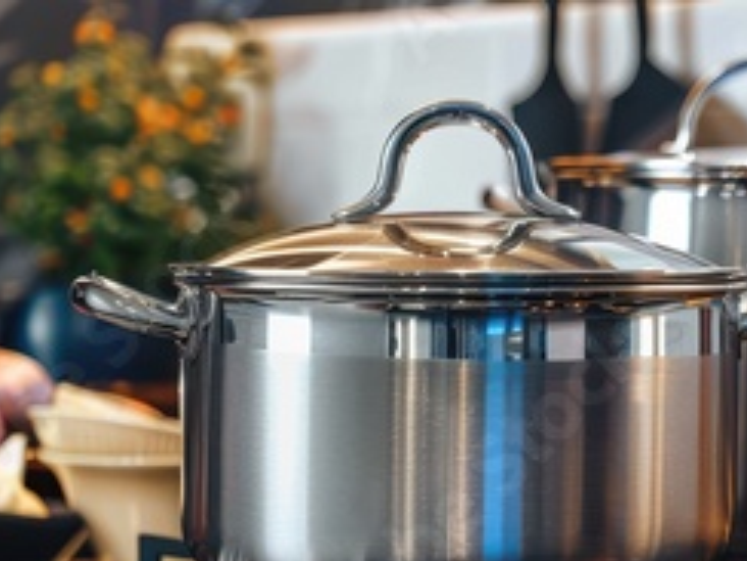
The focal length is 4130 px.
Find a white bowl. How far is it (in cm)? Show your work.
Position in the image: (105, 433)
Endpoints: (32, 424), (182, 439)
Size in the image = sqrt((182 - 32)^2 + (439 - 424)^2) = 151 px
True size ≈ 8.0 cm
Depth = focal length * true size / size in the image = 4130 * 8.0 / 151 = 218.8 cm
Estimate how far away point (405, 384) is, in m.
1.711
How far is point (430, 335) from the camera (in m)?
1.712
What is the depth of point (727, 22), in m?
2.366
